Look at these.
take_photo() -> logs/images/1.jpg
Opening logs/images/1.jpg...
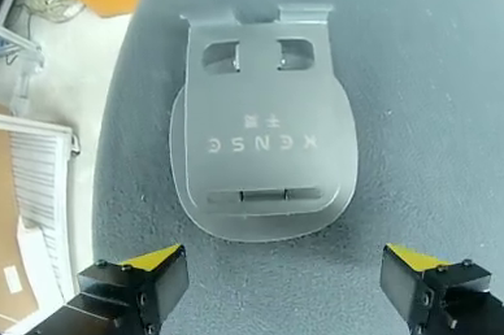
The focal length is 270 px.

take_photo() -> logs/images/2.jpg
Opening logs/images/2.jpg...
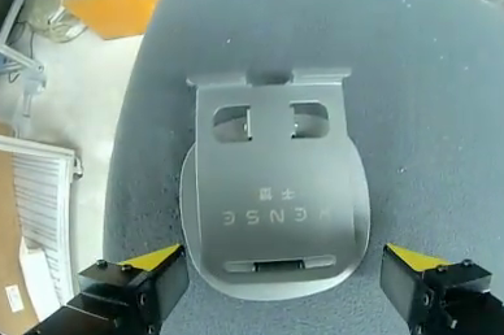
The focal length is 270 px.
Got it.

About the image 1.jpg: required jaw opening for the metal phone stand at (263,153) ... 3.4 inches.
